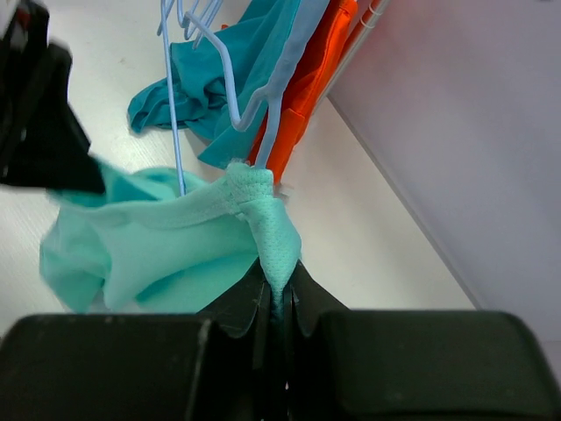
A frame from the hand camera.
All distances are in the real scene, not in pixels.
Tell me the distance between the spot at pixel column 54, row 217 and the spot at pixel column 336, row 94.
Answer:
62.0 centimetres
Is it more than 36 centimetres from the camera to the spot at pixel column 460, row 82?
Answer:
yep
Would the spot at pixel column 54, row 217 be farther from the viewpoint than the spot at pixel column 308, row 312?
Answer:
yep
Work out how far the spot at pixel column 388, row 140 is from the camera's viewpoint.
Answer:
75.4 centimetres
